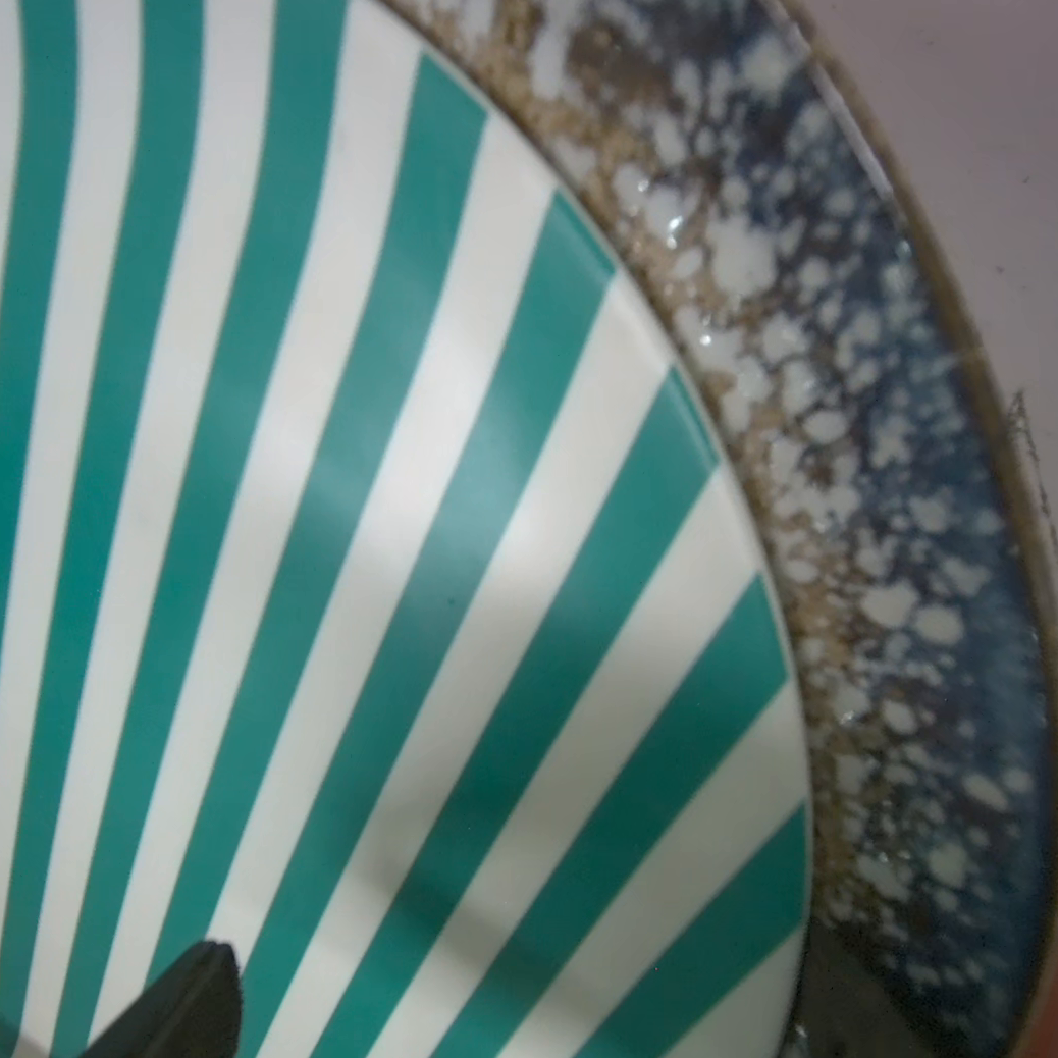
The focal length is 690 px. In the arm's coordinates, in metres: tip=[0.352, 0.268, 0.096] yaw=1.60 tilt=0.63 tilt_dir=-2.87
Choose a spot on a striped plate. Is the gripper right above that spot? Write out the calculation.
Striped plate: at (187, 512)
Where the gripper would land: (529, 936)
Offset right in the picture ≈ -0.047 m
Offset up in the picture ≈ 0.060 m
Picture right, in the arm's axes = (cos(yaw), sin(yaw)) = (cos(1.60), sin(1.60)) = (-0.029, 1.000)
Picture up, in the arm's axes = (-sin(yaw), cos(yaw)) = (-1.000, -0.029)
Move = offset right · picture right + offset up · picture up = -0.047 · (-0.029, 1.000) + 0.060 · (-1.000, -0.029) = (-0.059, -0.049) m
Target = tip + move = (0.352, 0.268) + (-0.059, -0.049) = (0.293, 0.219) m
Distance to move = √((-0.059)² + (-0.049)²) = 0.077 m
Lined up (within 0.02 m)? 0.077 ≥ 0.02, so no
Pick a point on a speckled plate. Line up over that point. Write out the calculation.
Speckled plate: at (676, 96)
Where the gripper would land: (529, 936)
Offset right in the picture ≈ 0.022 m
Offset up in the picture ≈ 0.086 m
Picture right, in the arm's axes = (cos(yaw), sin(yaw)) = (cos(1.60), sin(1.60)) = (-0.029, 1.000)
Picture up, in the arm's axes = (-sin(yaw), cos(yaw)) = (-1.000, -0.029)
Move = offset right · picture right + offset up · picture up = 0.022 · (-0.029, 1.000) + 0.086 · (-1.000, -0.029) = (-0.087, 0.020) m
Target = tip + move = (0.352, 0.268) + (-0.087, 0.020) = (0.265, 0.288) m
Distance to move = √((-0.087)² + 0.020²) = 0.089 m
Lined up to begin with (within 0.02 m)? 0.089 ≥ 0.02, so no
